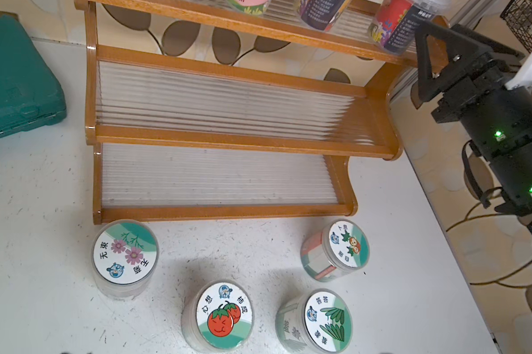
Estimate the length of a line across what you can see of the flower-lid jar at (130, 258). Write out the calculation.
Actual span ≈ 7.7 cm
Edge pixels: (92, 257), (157, 260)
Span in the image = √((157 - 92)² + (260 - 257)²) = 65 px
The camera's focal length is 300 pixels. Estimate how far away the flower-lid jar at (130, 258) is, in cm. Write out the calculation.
Depth = focal length × actual span / span in the image = 300 × 7.7 / 65 = 35.5 cm
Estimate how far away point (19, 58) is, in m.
0.48
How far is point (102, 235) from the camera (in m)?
0.38
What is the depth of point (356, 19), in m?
0.39
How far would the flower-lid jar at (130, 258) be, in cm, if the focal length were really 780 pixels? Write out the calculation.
Depth = focal length × actual span / span in the image = 780 × 7.7 / 65 = 92.4 cm
